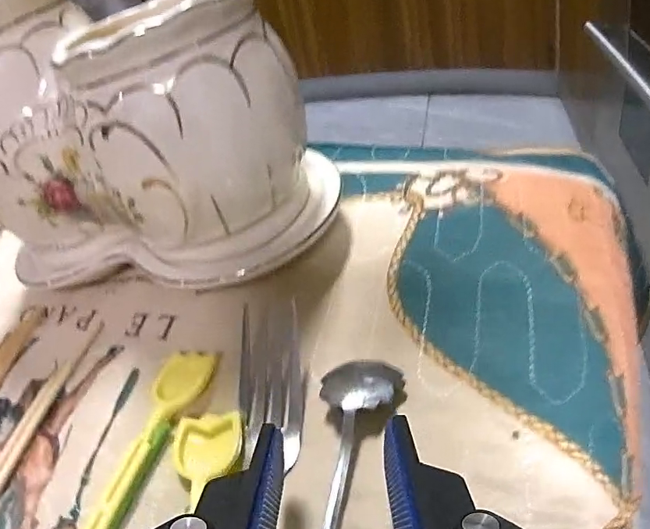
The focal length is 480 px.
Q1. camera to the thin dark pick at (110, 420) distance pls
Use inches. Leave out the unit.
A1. 6.5

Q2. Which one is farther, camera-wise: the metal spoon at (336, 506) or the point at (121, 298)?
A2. point at (121, 298)

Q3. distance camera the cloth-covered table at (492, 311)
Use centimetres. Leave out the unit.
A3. 16.4

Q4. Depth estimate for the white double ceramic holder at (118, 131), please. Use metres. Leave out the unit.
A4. 0.141

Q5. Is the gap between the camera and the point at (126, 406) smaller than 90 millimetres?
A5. no

